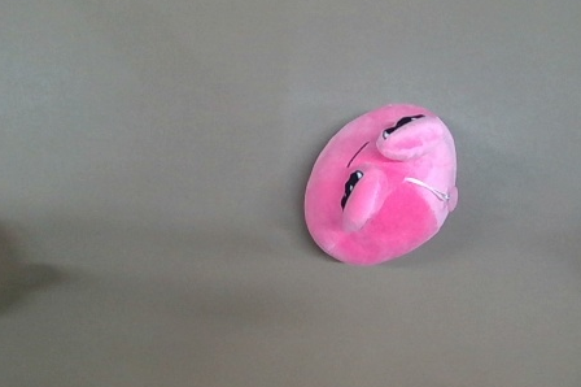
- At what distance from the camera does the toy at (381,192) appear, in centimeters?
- 46.1 cm
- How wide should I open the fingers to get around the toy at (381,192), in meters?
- 0.178 m
